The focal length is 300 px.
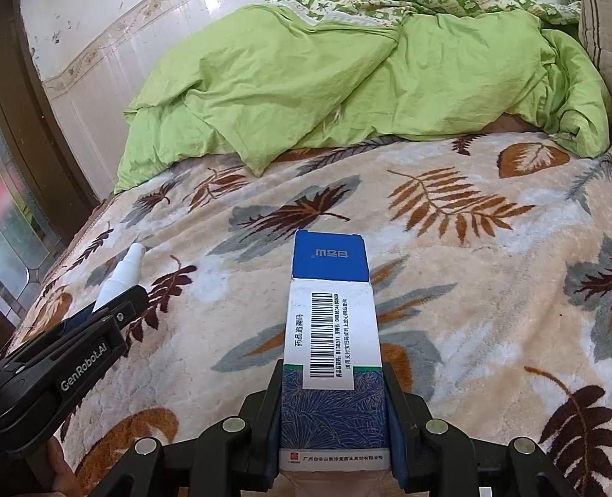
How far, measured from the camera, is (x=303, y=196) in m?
0.363

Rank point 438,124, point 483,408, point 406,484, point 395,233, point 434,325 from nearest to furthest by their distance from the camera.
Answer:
point 406,484
point 483,408
point 434,325
point 395,233
point 438,124

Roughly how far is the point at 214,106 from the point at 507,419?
1.852 ft

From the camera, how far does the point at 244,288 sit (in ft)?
0.867

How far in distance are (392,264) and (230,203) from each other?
0.248 meters

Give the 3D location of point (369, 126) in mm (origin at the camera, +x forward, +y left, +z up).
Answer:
(466, -101, 208)

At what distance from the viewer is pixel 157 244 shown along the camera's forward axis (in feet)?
1.233

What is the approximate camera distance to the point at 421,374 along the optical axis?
0.517 feet

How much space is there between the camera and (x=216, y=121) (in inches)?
18.23

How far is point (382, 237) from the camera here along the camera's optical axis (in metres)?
0.266

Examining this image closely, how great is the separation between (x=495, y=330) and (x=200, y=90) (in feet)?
1.880

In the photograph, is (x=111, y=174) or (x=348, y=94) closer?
(x=348, y=94)

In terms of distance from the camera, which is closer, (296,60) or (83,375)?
(83,375)

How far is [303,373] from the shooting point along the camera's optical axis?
0.302 feet

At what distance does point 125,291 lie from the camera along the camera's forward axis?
173 millimetres

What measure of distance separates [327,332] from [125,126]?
1142mm

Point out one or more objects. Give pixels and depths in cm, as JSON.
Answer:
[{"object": "bottle", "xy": [119, 274], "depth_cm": 18.8}]

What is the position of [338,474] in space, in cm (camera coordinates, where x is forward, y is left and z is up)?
(7.0, -0.8, -6.7)
